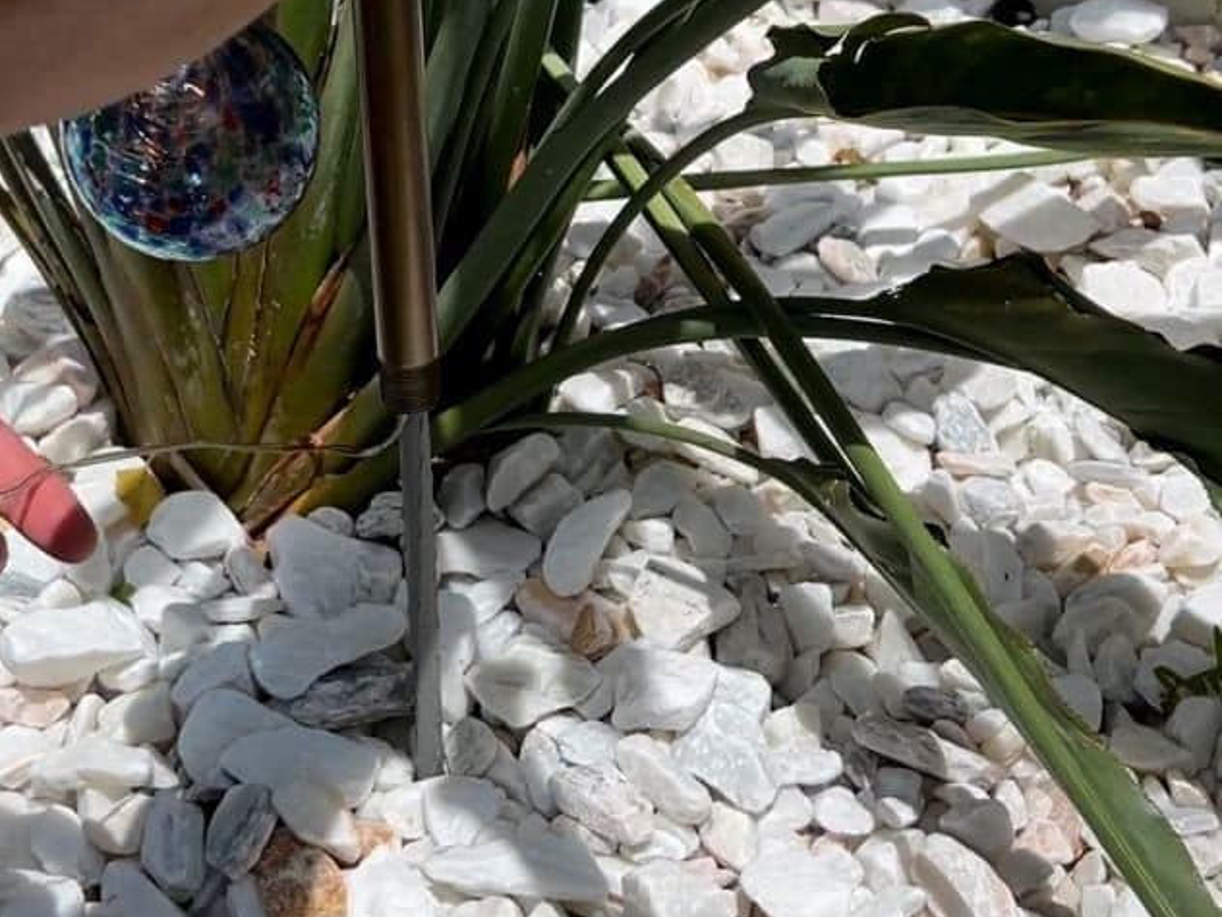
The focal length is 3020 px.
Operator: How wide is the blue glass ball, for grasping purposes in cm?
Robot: 9.0 cm
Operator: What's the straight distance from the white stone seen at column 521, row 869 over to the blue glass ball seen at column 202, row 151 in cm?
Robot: 38.4 cm
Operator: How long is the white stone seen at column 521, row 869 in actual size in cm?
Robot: 7.5 cm
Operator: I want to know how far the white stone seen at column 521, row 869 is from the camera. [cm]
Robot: 126.8 cm
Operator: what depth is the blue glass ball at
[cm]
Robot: 106.1 cm
